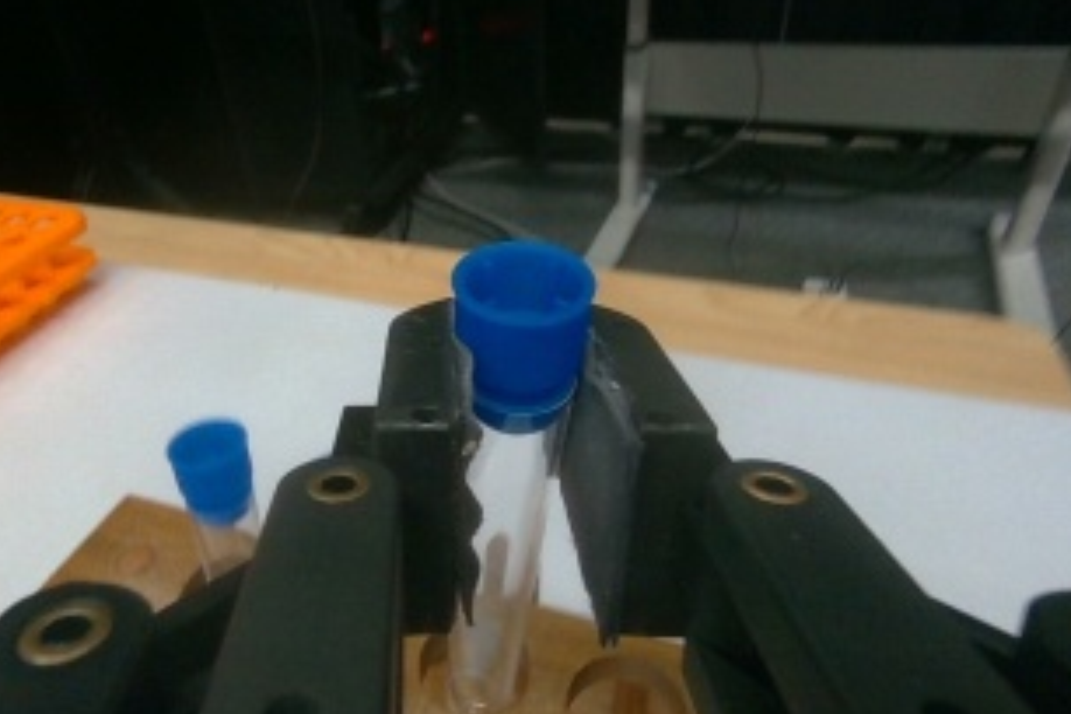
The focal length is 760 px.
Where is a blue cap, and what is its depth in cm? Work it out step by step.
Location: (523, 281)
Opposite edges: (523, 243), (523, 428)
Size in pixels = 428 − 243 = 185 px
Real size ≈ 2.0 cm
Depth = focal length × real size ÷ size in pixels = 760 × 2.0 ÷ 185 = 8.2 cm
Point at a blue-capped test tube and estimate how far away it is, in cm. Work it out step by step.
Location: (208, 446)
Opposite edges: (190, 504), (250, 486)
Size in pixels = √((250 − 190)² + (504 − 486)²) = 63 px
Real size ≈ 1.3 cm
Depth = focal length × real size ÷ size in pixels = 760 × 1.3 ÷ 63 = 15.7 cm
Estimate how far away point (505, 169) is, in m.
2.06
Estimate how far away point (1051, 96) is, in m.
1.31
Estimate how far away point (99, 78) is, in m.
1.52
